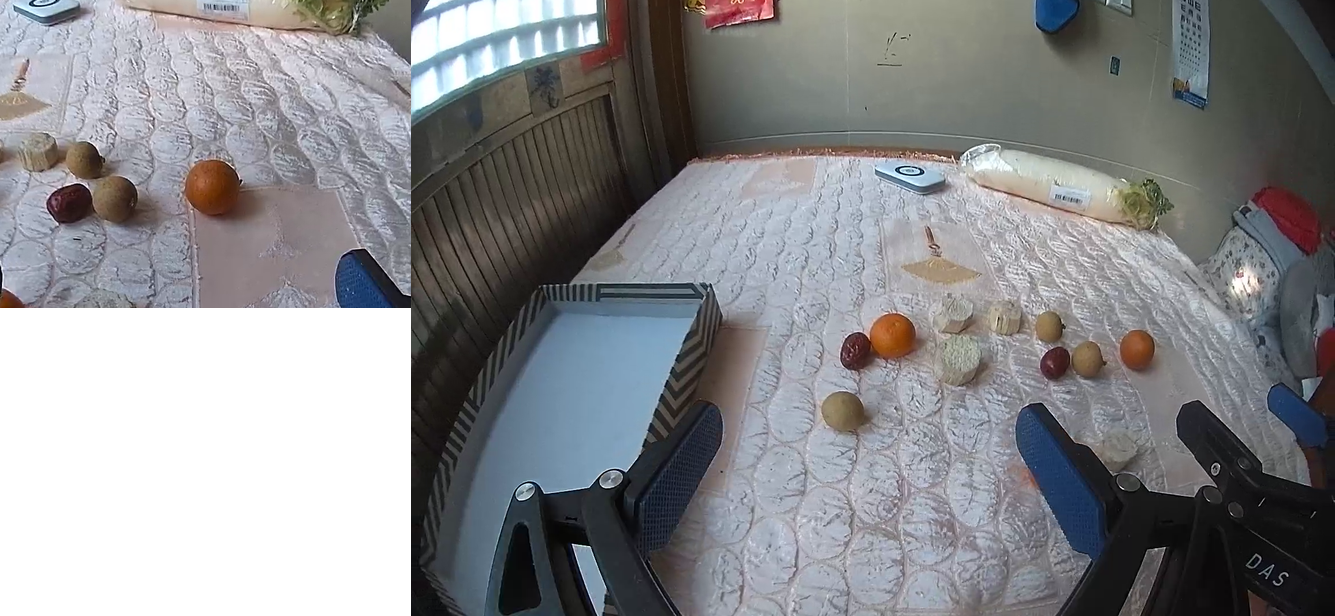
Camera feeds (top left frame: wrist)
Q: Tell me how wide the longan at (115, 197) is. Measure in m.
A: 0.026 m
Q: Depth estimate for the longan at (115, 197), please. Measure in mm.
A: 226 mm
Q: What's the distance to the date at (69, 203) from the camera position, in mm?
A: 232 mm
